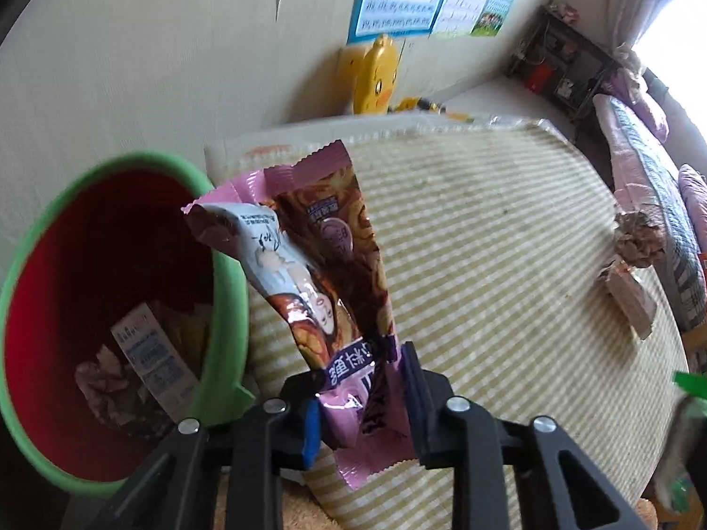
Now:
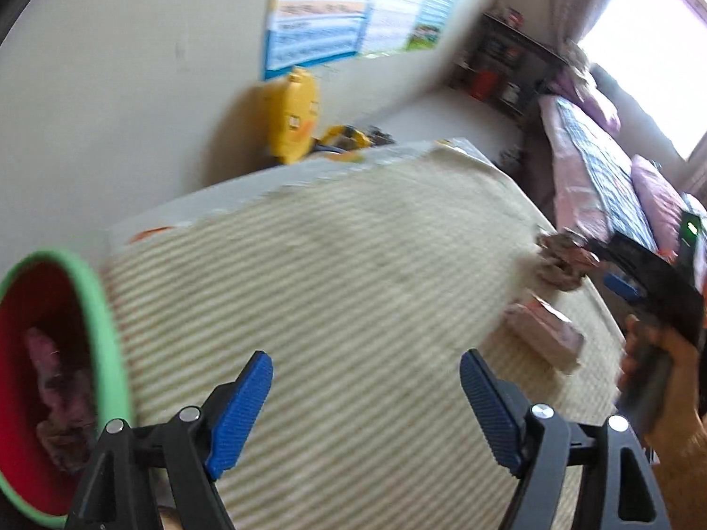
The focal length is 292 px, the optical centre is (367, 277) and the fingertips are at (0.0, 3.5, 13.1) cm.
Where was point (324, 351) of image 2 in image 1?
[469, 281]
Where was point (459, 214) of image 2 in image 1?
[556, 184]
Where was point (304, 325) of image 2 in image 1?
[450, 254]
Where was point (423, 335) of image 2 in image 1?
[544, 280]
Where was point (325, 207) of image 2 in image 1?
[451, 154]
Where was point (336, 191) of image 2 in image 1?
[458, 142]
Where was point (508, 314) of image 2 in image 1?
[601, 274]
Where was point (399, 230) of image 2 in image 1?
[514, 186]
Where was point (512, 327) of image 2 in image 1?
[607, 285]
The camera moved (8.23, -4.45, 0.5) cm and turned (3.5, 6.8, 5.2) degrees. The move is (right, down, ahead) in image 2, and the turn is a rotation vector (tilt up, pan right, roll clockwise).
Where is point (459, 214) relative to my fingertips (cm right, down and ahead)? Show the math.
Match in image 1: (556, 184)
Lens distortion: too large to triangulate
Estimated depth ≈ 32.5 cm
Right of the camera ≈ 10.8 cm
Down from the camera ≈ -7.5 cm
From the fingertips = (right, down, depth) − fingertips = (10.8, -7.5, 32.5) − (0.0, 3.5, 13.1) = (10.8, -11.0, 19.4) cm
Between the fingers? no
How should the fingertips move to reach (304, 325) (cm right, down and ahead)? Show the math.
Match in image 1: (450, 254)
Lens distortion: small
Without the rotation = (450, 254) rotated by (-3.5, -6.8, -5.2) degrees = (412, 267)
Shift in x = 412 − 304 = 108 px
Pixels from centre = 412 − 367 = 45 px
Depth = (focal length × move right − pixels from centre × move ahead) / shift = (292 × 8.23 − 45 × 0.5) / 108 = (2403.16 − 22.5) / 108 = 2380.66 / 108 = 22.0 cm
Right of the camera ≈ -4.9 cm
Down from the camera ≈ 3.7 cm
From the fingertips = (right, down, depth) − fingertips = (-4.9, 3.7, 22.0) − (0.0, 3.5, 13.1) = (-4.9, 0.2, 8.9) cm
Between the fingers? no
